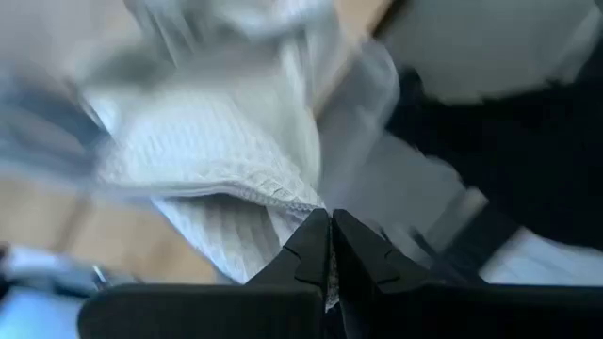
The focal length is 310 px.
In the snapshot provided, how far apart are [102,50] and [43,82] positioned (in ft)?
0.214

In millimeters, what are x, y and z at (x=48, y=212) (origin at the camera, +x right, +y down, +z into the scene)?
(-293, 46, 347)

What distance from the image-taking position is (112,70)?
28.7cm

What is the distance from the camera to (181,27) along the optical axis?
287mm

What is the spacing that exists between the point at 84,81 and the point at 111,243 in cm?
20.9

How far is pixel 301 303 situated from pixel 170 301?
15 millimetres

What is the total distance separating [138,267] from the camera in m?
0.414

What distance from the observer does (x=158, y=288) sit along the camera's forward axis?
0.035m

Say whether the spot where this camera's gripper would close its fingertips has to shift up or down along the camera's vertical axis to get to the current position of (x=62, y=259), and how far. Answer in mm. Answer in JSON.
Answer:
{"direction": "down", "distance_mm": 90}

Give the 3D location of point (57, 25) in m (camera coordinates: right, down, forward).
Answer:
(-0.230, -0.137, 0.283)

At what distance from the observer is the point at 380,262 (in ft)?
0.218

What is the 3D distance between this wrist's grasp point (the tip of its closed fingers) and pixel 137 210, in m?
0.350

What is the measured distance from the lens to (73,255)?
381 mm

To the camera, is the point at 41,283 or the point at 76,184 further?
the point at 41,283

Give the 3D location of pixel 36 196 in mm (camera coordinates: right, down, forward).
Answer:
(-296, 27, 334)

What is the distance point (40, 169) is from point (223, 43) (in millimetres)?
236

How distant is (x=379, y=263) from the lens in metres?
0.066

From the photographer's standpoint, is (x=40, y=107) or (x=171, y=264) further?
(x=171, y=264)

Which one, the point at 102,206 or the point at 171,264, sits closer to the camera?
the point at 102,206

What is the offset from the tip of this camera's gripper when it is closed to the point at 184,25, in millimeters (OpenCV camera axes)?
(-123, -158, 177)

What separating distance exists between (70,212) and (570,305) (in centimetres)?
44.4

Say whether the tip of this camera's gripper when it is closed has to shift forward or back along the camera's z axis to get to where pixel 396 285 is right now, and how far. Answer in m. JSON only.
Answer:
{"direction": "back", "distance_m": 0.053}

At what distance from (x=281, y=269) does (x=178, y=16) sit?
29.7 cm

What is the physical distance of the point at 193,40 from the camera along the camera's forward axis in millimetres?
293

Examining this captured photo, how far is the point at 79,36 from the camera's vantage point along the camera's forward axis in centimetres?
29.0

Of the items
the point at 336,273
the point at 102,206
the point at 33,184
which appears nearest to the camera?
the point at 336,273

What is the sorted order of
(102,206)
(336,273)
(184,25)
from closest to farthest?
(336,273) → (184,25) → (102,206)
